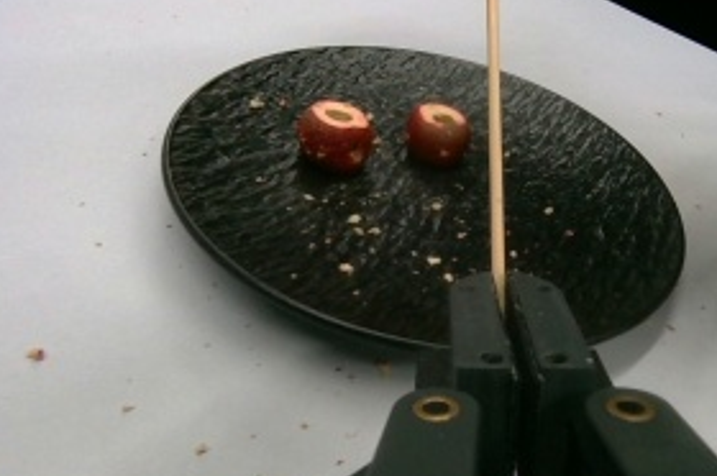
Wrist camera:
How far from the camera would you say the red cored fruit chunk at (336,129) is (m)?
0.216 meters
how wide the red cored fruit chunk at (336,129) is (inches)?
1.2 inches
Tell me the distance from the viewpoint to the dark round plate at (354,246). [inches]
7.7 inches
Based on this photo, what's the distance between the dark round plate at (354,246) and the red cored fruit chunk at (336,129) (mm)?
52 millimeters
